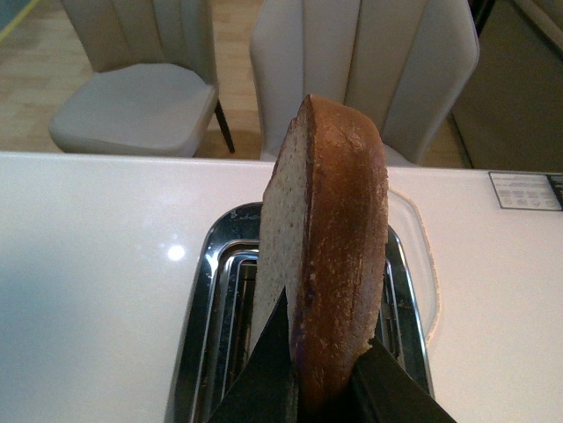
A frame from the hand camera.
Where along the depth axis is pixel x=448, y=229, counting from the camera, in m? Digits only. 0.494
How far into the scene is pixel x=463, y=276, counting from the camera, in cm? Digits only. 45.3
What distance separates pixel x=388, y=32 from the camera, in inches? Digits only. 31.7
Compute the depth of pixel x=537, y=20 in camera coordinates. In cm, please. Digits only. 111.4
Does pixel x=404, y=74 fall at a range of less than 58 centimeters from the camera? Nope
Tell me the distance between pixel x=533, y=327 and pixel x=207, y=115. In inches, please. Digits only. 38.8
